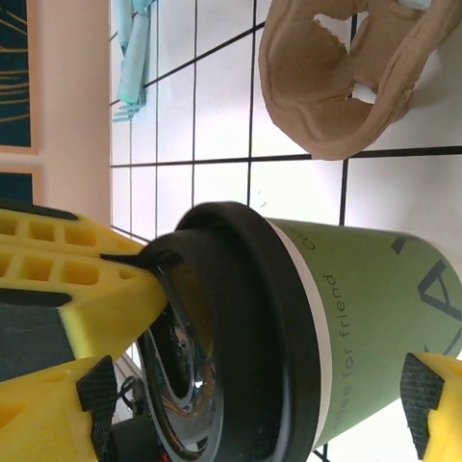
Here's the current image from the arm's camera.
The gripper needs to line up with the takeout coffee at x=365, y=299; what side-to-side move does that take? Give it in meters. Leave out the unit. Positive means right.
0.033
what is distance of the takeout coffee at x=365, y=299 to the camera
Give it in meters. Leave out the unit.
0.114
